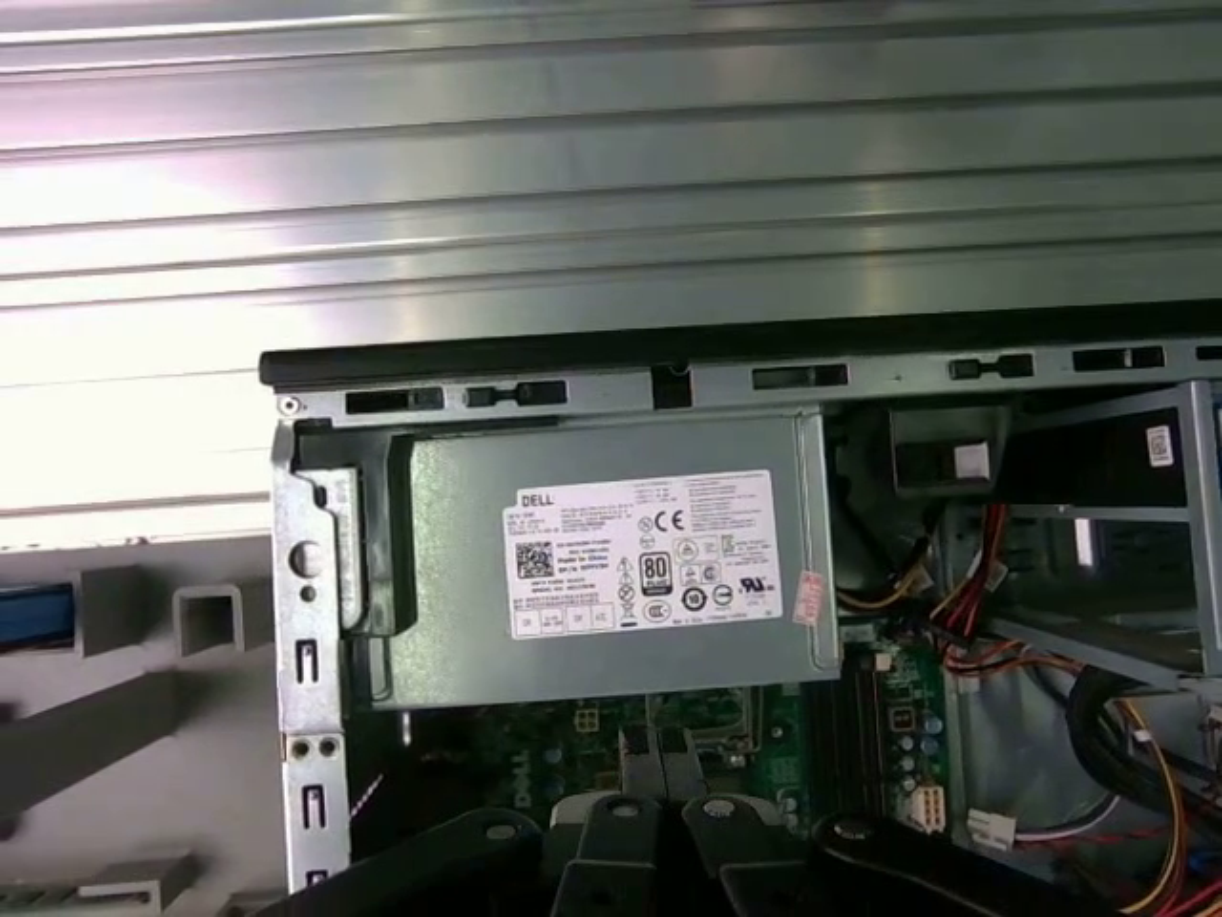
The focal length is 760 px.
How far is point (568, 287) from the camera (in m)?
0.381
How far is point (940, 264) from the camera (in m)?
0.386
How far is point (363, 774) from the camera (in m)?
0.214
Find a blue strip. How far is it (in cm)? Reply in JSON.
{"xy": [35, 612], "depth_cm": 30.7}
